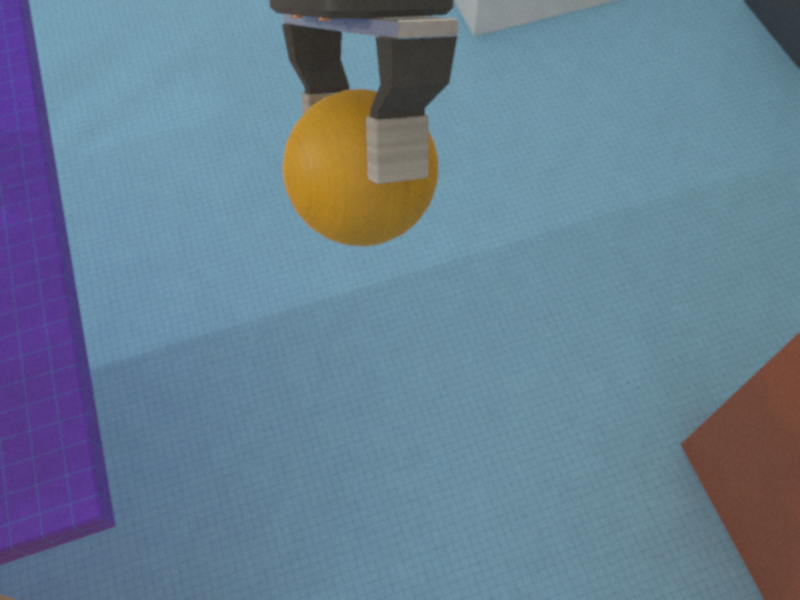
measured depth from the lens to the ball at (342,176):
31 cm.
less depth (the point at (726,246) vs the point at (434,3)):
The point at (434,3).
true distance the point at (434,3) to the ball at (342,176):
7 cm.
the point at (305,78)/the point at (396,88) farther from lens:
The point at (305,78).
